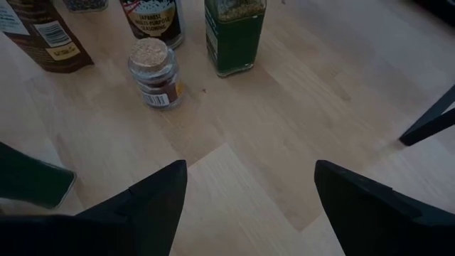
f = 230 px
Query: After a quarter turn to the right, which edge would the cork-topped jar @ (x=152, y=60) be closer to, the top or bottom?
Result: top
Query: For an arm entering from the left edge of the camera's view, which of the cork-topped jar or the brown packet @ (x=33, y=25) is first in line?
Result: the brown packet
